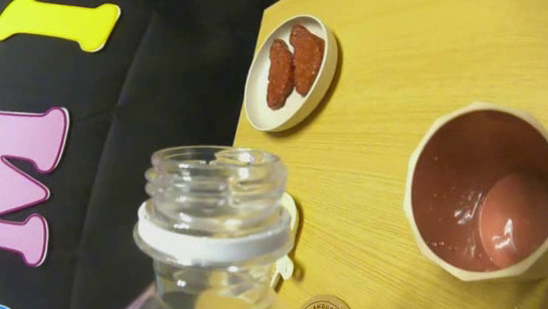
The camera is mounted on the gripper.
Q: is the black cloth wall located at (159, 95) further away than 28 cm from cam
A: Yes.
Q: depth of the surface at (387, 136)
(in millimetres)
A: It's roughly 336 mm from the lens.
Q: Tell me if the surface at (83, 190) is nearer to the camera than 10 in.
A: No.
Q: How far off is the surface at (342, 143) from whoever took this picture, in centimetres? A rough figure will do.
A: Depth: 40 cm.
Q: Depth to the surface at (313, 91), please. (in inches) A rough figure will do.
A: Looks like 17 in.
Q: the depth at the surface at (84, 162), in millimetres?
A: About 589 mm.
